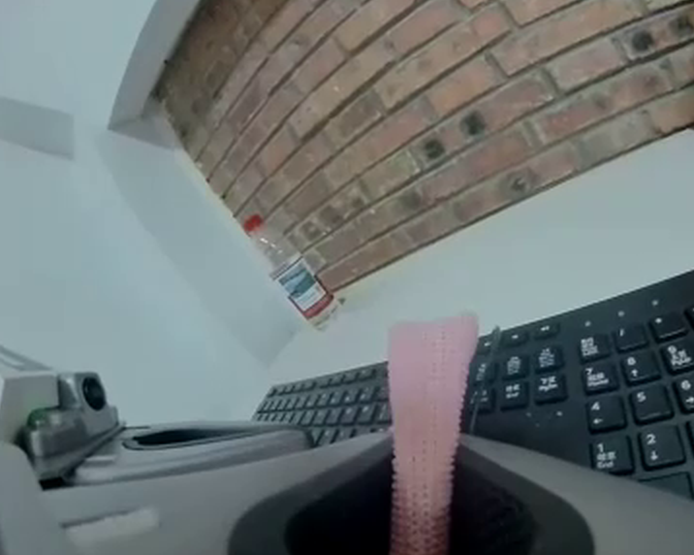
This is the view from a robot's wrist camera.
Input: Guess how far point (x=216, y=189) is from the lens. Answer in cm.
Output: 74.9 cm
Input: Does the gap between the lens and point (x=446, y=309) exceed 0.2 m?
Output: yes
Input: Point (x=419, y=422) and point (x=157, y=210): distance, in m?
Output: 0.772 m
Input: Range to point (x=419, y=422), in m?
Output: 0.078 m
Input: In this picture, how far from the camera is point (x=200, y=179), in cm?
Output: 74.9 cm
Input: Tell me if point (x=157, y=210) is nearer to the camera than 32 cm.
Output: no
